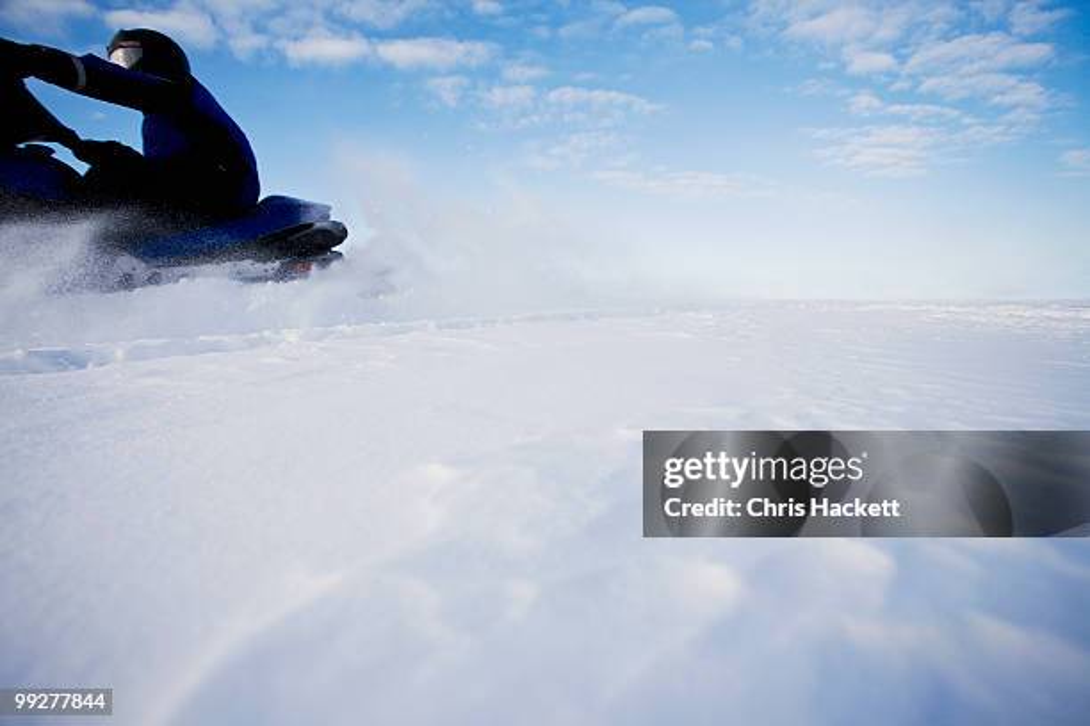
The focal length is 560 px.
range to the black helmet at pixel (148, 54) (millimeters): 2160
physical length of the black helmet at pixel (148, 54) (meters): 0.31
